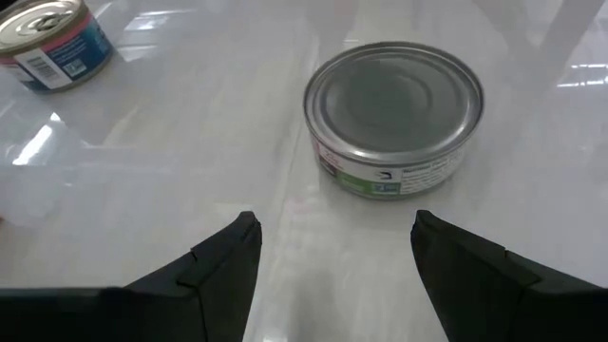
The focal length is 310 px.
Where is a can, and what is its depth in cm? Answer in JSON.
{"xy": [393, 95], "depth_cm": 15.1}
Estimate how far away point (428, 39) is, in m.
0.225
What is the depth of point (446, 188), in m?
0.155
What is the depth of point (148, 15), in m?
0.323
